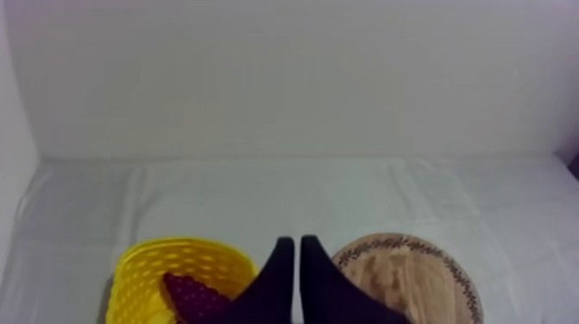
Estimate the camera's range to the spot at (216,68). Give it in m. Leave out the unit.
0.602
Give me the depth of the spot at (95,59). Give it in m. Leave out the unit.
0.537
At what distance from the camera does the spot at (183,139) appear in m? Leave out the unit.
0.686
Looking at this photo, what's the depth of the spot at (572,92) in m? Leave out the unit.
0.759
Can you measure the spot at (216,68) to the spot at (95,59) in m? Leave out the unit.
0.242
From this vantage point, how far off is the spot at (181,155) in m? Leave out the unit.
0.711
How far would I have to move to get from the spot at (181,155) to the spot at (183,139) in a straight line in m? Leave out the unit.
0.044
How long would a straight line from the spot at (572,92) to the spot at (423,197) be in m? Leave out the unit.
0.663
